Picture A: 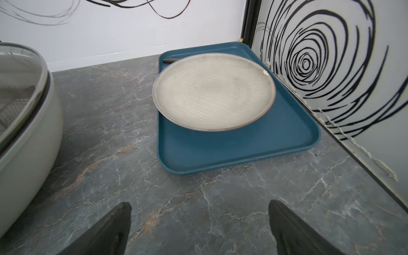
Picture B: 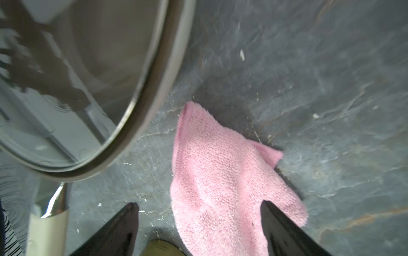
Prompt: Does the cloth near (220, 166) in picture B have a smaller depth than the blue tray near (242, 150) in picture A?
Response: yes

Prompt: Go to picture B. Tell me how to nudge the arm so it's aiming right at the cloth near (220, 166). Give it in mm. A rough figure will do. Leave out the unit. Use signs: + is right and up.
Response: [18, 1]

